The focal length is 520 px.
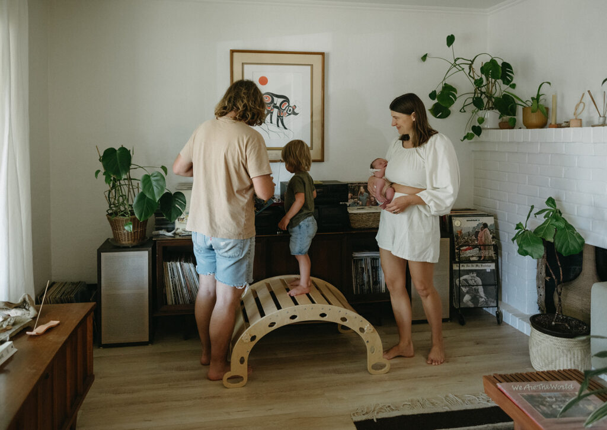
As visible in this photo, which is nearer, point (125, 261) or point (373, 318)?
point (125, 261)

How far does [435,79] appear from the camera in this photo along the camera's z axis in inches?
162

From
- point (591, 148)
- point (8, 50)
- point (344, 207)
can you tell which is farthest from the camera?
point (344, 207)

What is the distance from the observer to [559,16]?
334 cm

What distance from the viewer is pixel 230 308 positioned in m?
2.78

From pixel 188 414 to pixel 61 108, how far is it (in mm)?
2327

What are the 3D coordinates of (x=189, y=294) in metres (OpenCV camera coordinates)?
(-0.77, 0.54, 3.53)

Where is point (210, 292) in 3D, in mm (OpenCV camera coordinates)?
(-516, 430, 2902)

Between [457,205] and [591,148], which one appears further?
[457,205]

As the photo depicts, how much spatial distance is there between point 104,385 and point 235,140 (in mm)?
1516

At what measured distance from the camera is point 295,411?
2586 mm

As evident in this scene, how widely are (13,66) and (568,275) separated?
3432 mm

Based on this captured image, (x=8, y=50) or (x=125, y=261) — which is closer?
(x=8, y=50)

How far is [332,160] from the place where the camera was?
403 cm

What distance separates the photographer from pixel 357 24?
13.0ft

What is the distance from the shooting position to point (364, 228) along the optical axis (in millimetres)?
3691

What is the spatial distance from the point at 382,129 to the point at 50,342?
9.22ft

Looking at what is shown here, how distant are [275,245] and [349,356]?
89cm

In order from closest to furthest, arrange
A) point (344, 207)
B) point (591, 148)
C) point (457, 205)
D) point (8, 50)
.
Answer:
point (8, 50)
point (591, 148)
point (344, 207)
point (457, 205)

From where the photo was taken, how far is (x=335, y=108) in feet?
13.1

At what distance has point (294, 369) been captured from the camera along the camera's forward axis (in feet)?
10.1

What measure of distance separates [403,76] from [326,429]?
2731 millimetres

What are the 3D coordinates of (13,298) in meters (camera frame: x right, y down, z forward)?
(-1.43, 0.41, 2.58)
